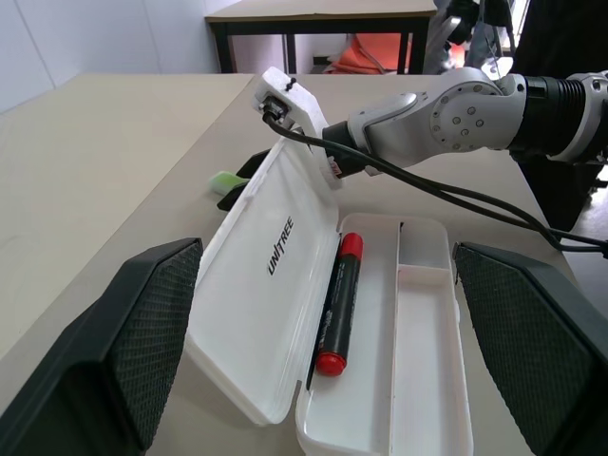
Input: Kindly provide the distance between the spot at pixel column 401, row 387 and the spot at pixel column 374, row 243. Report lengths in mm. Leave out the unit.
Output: 112
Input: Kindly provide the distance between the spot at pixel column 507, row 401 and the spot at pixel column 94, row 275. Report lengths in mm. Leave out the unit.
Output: 288
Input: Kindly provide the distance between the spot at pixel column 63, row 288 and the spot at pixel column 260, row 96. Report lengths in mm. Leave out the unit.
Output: 205
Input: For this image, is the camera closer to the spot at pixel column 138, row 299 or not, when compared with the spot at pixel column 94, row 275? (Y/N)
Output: Y
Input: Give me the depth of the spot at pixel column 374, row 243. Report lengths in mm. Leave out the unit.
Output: 282
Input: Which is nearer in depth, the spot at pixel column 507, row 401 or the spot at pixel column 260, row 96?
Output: spot at pixel column 507, row 401
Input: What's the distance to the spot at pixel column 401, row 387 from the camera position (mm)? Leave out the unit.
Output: 198
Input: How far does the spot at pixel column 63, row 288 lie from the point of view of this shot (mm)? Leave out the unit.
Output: 272
